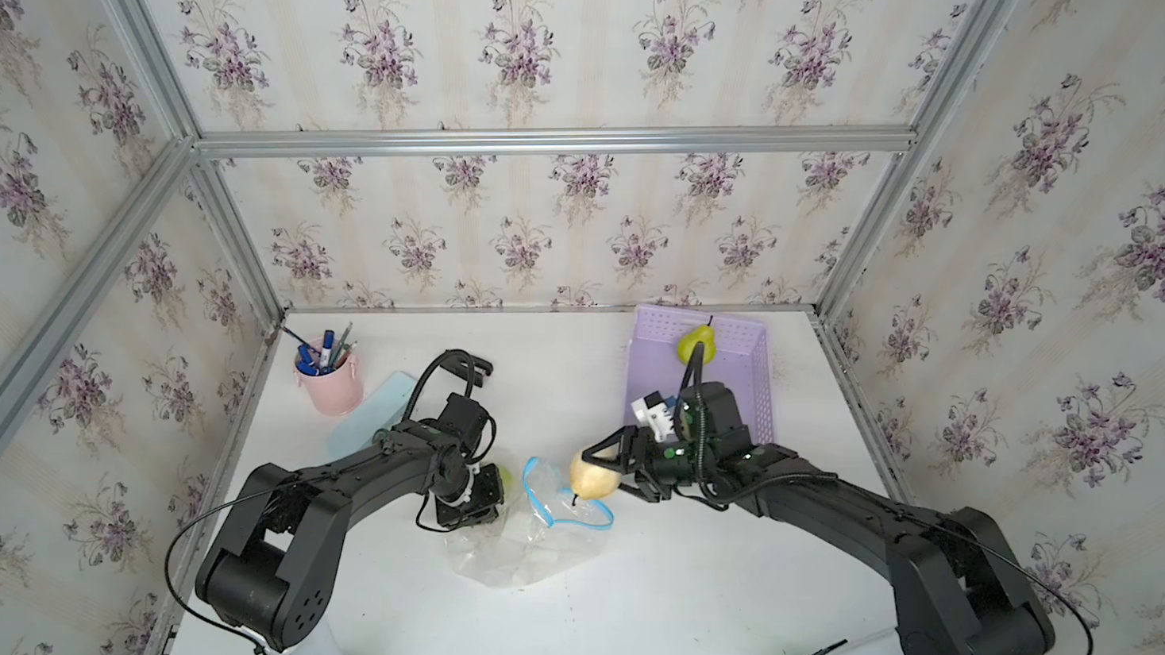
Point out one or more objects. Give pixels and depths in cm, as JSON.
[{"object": "pink pen cup", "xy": [337, 391], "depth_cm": 102.8}, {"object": "blue pen", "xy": [329, 336], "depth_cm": 101.7}]
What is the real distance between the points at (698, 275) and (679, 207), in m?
0.177
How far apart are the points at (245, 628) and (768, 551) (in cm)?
69.5
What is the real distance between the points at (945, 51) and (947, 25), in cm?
3.8
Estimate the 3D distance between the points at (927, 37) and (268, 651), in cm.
116.9
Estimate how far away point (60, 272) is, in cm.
71.8
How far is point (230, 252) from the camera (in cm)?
110.2
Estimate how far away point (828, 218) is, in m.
1.102
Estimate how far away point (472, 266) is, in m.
1.189
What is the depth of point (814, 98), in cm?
94.7
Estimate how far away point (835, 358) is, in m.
1.205
